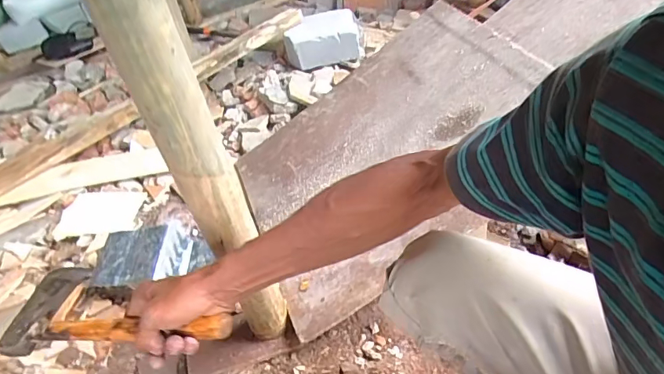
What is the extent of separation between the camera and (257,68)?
1495 mm

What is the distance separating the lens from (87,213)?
103.6 cm

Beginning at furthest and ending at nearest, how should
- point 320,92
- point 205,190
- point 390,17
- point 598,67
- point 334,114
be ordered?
point 390,17 > point 320,92 > point 334,114 > point 205,190 > point 598,67

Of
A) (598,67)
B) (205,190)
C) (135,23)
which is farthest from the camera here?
(205,190)

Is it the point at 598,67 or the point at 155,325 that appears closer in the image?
the point at 598,67

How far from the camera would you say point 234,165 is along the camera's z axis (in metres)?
1.08

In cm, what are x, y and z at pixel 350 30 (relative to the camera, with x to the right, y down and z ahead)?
(5.7, -49.2, 140.2)

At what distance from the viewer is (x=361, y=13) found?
176.3cm

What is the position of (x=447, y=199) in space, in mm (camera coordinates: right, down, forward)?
(113, 12, 440)

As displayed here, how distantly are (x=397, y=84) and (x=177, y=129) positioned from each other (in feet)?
1.93

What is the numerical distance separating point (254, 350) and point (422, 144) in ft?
1.53

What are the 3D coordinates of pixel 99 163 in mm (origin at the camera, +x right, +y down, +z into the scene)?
(-581, -59, 1139)

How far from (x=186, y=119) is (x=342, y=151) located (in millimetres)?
477

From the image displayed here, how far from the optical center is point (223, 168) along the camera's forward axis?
531mm

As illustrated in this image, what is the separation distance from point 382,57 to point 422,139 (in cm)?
25.8

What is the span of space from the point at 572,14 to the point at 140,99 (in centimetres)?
71.0

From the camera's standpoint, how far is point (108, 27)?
0.39 m

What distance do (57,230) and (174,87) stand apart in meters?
0.76

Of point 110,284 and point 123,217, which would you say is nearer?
point 110,284

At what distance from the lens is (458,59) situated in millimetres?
878

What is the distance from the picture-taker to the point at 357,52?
1425 mm

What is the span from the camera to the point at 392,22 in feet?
5.57

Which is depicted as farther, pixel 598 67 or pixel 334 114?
pixel 334 114
